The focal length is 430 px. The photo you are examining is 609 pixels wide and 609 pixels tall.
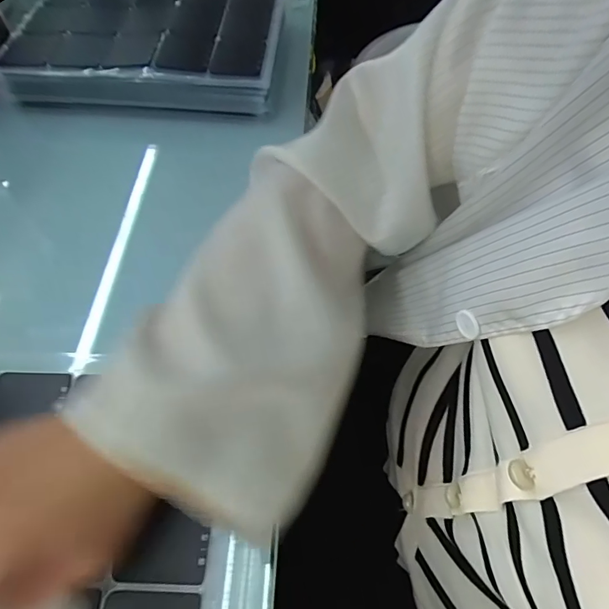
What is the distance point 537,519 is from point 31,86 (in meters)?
0.535

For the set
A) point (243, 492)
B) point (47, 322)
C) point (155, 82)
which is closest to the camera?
point (243, 492)

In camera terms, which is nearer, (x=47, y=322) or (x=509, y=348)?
(x=509, y=348)

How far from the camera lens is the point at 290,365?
0.773 ft

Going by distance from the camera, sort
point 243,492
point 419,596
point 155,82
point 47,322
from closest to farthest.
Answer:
point 243,492 → point 419,596 → point 155,82 → point 47,322

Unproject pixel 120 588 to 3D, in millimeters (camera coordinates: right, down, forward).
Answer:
(-98, 150, 234)

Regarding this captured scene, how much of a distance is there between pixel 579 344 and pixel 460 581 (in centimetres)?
21.2

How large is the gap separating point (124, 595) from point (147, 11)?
544mm

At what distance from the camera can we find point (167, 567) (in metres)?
0.238

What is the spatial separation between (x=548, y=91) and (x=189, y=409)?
0.739ft

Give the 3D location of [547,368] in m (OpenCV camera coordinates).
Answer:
(0.112, 0.029, 0.202)

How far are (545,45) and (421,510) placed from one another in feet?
0.994

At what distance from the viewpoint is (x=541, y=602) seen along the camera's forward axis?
0.209 m

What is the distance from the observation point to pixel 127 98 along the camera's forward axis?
41.9 cm

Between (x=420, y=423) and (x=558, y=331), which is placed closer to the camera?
(x=558, y=331)

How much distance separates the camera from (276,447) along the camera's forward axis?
231 mm

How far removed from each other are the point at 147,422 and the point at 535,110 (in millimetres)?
238

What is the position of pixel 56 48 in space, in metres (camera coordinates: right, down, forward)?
(-0.268, -0.276, 0.450)

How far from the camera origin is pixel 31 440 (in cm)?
21.5

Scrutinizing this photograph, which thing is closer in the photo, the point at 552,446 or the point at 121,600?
the point at 552,446

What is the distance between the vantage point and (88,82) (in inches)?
16.08

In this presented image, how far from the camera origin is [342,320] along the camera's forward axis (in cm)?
27.2

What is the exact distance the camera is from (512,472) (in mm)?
212
